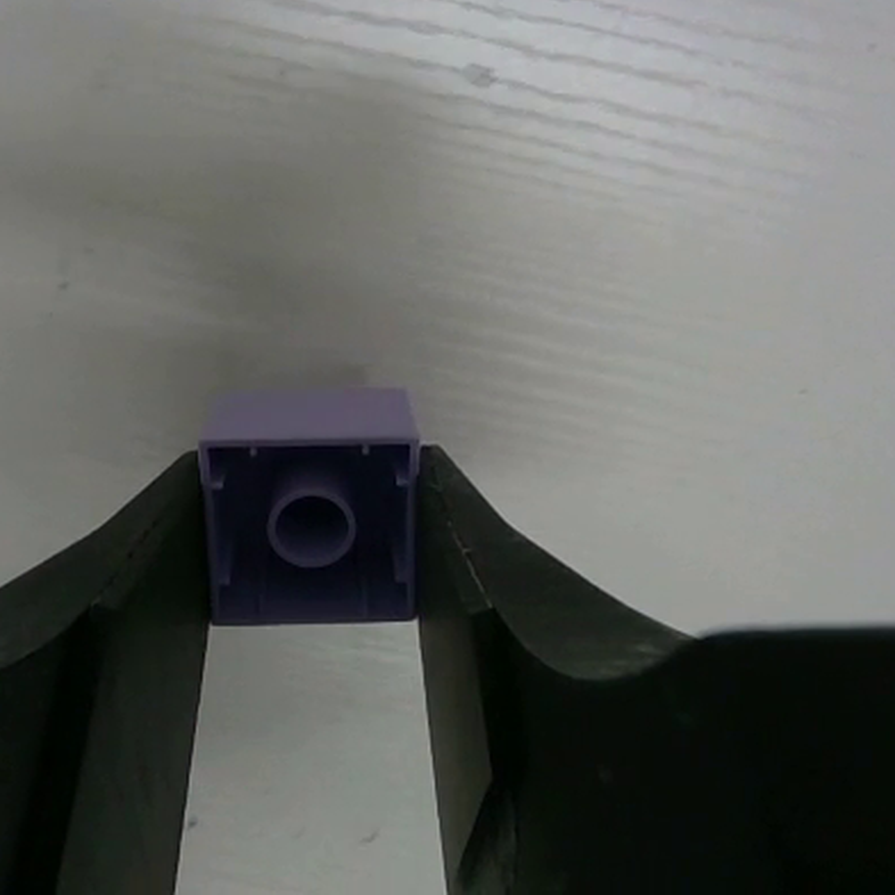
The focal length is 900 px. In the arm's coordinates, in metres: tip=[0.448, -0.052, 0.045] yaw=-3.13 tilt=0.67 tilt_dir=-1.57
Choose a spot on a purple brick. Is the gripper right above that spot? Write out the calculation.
Purple brick: pixel (310, 472)
Where the gripper would land: (317, 471)
Error right in the image ≈ -0.001 m
Error up in the image ≈ 0.007 m
Image right, in the arm's axes = (cos(yaw), sin(yaw)) = (cos(-3.13), sin(-3.13)) = (-1.000, -0.012)
Image up, in the arm's axes = (-sin(yaw), cos(yaw)) = (0.012, -1.000)
Move = error right · image right + error up · image up = -0.001 · (-1.000, -0.012) + 0.007 · (0.012, -1.000) = (0.001, -0.007) m
Goal = tip + move = (0.448, -0.052) + (0.001, -0.007) = (0.449, -0.059) m
Length of the move = √(0.001² + (-0.007)²) = 0.007 m
Lined up (within 0.02 m)? 0.007 < 0.02, so yes
